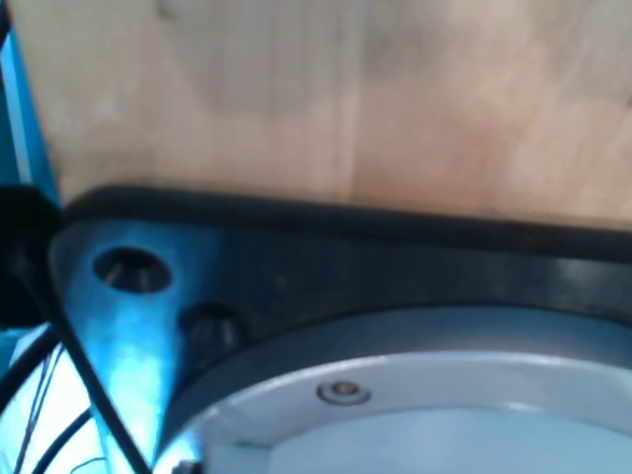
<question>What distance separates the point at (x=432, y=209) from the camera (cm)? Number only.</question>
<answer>13.3</answer>
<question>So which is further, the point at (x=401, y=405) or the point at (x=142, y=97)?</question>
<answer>point at (x=401, y=405)</answer>
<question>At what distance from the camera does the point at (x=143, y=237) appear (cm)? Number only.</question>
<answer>13.5</answer>
